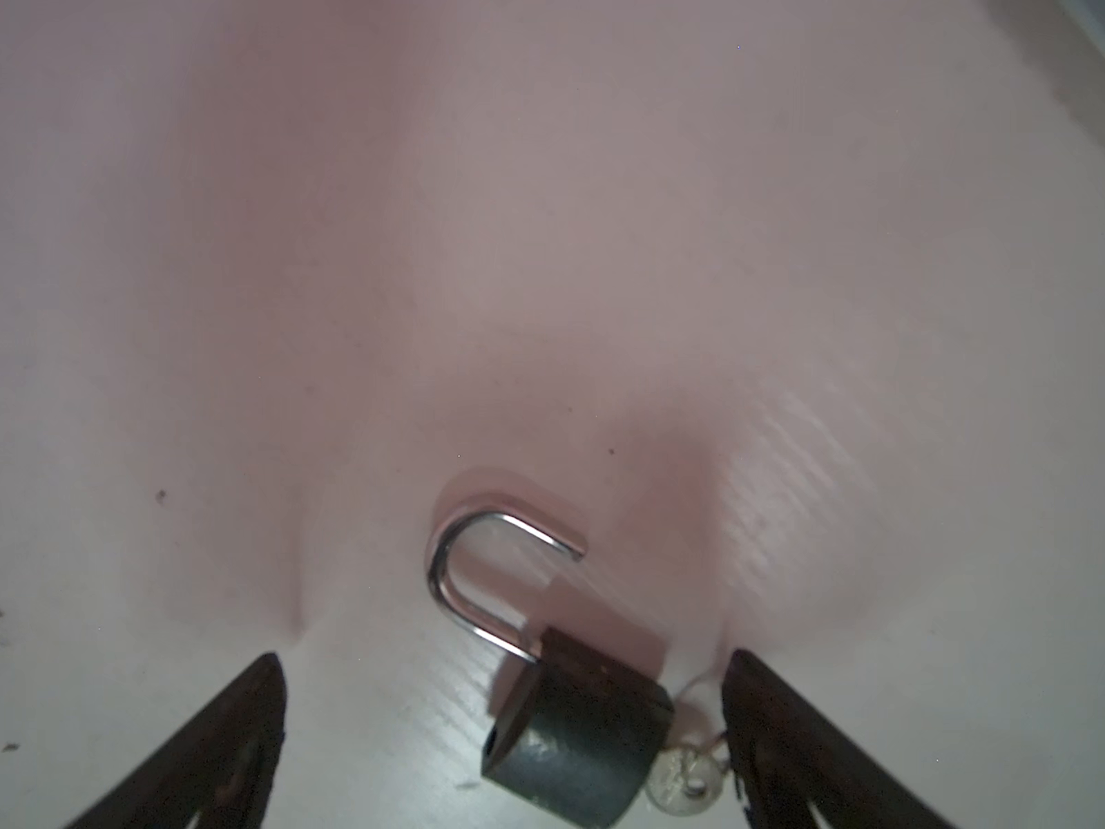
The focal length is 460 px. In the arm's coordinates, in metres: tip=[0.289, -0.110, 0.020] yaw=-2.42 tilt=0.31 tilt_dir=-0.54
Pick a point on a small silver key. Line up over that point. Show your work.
Small silver key: pixel (677, 779)
Spot straight below the gripper: (495, 654)
Offset right in the picture ≈ 0.040 m
Offset up in the picture ≈ -0.024 m
Picture right, in the arm's axes = (cos(yaw), sin(yaw)) = (cos(-2.42), sin(-2.42)) = (-0.751, -0.661)
Picture up, in the arm's axes = (-sin(yaw), cos(yaw)) = (0.661, -0.751)
Move = offset right · picture right + offset up · picture up = 0.040 · (-0.751, -0.661) + (-0.024) · (0.661, -0.751) = (-0.046, -0.008) m
Target = tip + move = (0.289, -0.110) + (-0.046, -0.008) = (0.243, -0.118) m
Distance to move = √((-0.046)² + (-0.008)²) = 0.047 m
Lined up to begin with (within 0.02 m)? 0.047 ≥ 0.02, so no
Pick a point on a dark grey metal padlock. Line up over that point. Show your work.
Dark grey metal padlock: pixel (577, 740)
Spot straight below the gripper: (495, 654)
Offset right in the picture ≈ 0.018 m
Offset up in the picture ≈ -0.009 m
Picture right, in the arm's axes = (cos(yaw), sin(yaw)) = (cos(-2.42), sin(-2.42)) = (-0.751, -0.661)
Picture up, in the arm's axes = (-sin(yaw), cos(yaw)) = (0.661, -0.751)
Move = offset right · picture right + offset up · picture up = 0.018 · (-0.751, -0.661) + (-0.009) · (0.661, -0.751) = (-0.019, -0.005) m
Target = tip + move = (0.289, -0.110) + (-0.019, -0.005) = (0.270, -0.115) m
Distance to move = √((-0.019)² + (-0.005)²) = 0.01965 m
Lined up to begin with (within 0.02 m)? 0.01965 < 0.02, so yes
